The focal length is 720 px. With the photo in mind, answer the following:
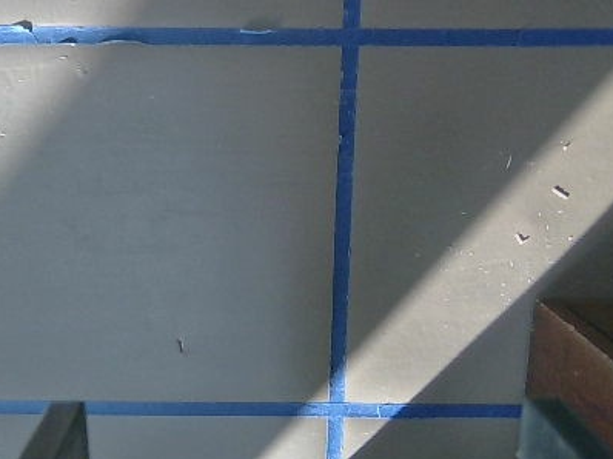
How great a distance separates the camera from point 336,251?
45.3cm

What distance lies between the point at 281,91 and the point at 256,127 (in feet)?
0.08

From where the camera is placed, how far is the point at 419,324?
46.6cm

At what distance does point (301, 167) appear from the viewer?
43.9 centimetres

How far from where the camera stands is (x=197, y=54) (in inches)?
16.55

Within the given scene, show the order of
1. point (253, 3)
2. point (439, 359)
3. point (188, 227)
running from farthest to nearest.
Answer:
point (439, 359) > point (188, 227) > point (253, 3)

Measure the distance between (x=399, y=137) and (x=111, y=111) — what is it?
17.3 cm

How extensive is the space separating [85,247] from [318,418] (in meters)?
0.19

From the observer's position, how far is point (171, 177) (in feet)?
1.43

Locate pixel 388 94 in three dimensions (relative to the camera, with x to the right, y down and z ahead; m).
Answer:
(0.048, -0.080, 0.432)

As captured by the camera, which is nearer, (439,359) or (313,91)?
(313,91)

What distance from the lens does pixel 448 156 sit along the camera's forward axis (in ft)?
1.45

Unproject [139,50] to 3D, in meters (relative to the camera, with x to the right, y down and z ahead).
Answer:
(-0.098, -0.106, 0.418)

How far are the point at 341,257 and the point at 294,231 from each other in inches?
1.32

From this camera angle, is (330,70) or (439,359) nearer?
(330,70)

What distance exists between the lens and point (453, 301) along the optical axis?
46.4 centimetres

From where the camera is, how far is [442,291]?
0.46 meters

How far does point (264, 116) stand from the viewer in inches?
16.97

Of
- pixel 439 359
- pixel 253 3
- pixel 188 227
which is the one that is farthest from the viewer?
pixel 439 359

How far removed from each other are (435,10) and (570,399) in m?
0.23

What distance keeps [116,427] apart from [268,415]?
0.10m

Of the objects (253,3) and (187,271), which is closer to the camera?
(253,3)

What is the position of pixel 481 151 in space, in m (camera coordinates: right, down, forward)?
(0.105, -0.047, 0.443)
